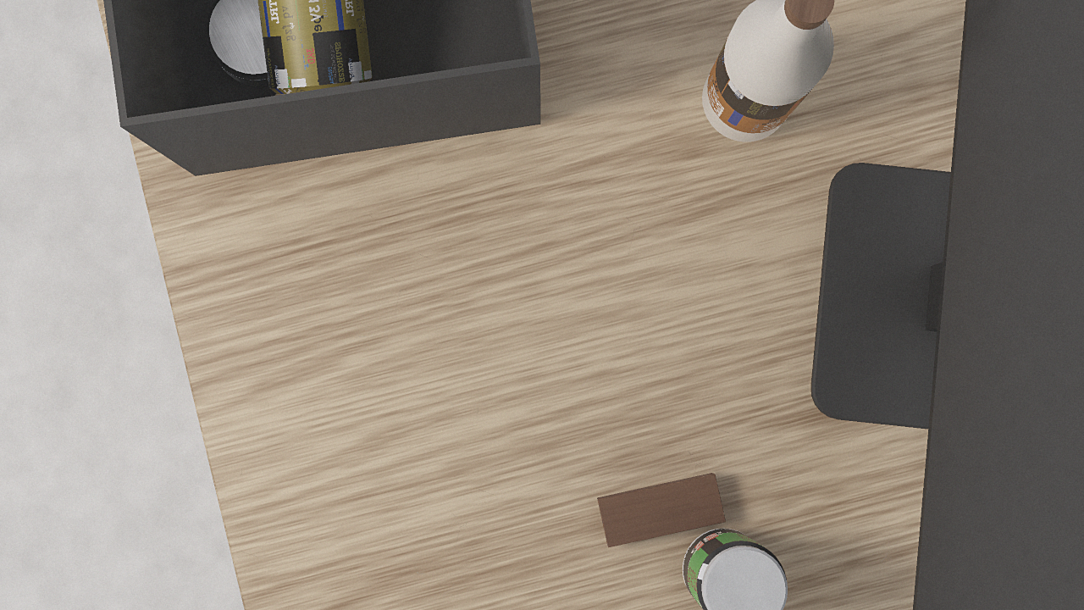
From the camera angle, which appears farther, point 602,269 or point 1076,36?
point 602,269

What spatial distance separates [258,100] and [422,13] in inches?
10.51

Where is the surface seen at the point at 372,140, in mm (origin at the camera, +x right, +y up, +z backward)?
(-141, 137, -1193)

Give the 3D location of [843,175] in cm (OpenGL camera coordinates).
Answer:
(25.7, 11.0, -122.2)

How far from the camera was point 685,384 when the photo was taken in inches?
48.01

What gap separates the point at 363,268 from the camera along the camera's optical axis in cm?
122.6

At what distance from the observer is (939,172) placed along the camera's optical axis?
4.009 ft

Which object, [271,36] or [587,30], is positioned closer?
[271,36]

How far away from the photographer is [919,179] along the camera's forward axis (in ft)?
4.007

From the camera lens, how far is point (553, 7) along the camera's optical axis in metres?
1.242

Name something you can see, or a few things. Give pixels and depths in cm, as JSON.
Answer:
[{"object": "monitor", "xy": [980, 315], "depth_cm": 102.8}, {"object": "jar", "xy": [314, 44], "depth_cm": 112.5}]

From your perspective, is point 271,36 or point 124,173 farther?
point 124,173

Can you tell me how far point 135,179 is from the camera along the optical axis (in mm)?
2045

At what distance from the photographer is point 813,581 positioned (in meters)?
1.208

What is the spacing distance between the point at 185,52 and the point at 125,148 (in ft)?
2.824

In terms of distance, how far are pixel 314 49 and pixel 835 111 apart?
0.446 meters

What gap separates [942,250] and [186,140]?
0.628 metres

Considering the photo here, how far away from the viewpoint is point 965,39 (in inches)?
45.22
